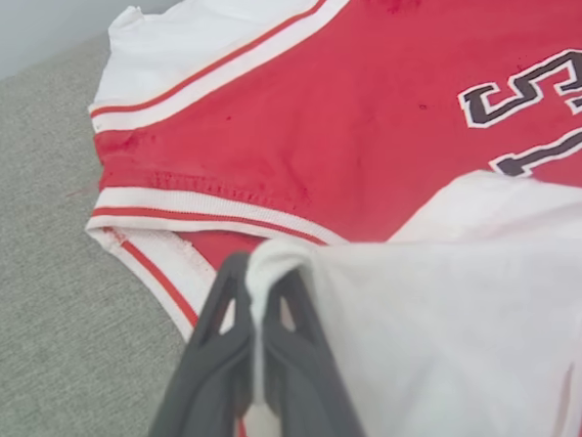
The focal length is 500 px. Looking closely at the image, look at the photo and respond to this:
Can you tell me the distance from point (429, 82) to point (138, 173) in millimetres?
139

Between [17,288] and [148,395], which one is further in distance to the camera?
[17,288]

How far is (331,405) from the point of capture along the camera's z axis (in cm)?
6.6

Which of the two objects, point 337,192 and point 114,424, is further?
point 337,192

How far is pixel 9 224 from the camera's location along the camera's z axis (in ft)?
0.736

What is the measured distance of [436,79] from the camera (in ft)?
0.779

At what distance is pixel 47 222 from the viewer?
0.221 meters

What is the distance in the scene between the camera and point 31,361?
17.9cm

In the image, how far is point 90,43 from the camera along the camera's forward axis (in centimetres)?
32.4

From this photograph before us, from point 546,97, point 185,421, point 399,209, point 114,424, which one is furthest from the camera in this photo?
point 546,97

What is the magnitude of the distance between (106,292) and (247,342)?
134mm

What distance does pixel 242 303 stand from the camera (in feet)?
0.284

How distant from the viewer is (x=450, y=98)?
0.229 meters

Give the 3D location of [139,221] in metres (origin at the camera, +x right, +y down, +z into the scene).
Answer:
(-0.061, 0.001, 0.203)

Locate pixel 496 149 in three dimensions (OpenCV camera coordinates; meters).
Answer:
(0.085, -0.029, 0.209)

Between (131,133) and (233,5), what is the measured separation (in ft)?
0.359

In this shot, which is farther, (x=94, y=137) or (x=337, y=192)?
(x=94, y=137)

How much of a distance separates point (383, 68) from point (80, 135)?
0.516 feet

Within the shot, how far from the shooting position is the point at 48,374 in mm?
176

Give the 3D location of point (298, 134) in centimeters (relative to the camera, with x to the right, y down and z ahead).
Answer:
(0.3, -3.8, 22.4)

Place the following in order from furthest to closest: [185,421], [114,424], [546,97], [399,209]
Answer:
[546,97] > [399,209] > [114,424] > [185,421]

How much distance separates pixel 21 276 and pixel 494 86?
22.2cm

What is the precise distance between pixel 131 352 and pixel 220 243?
0.170ft
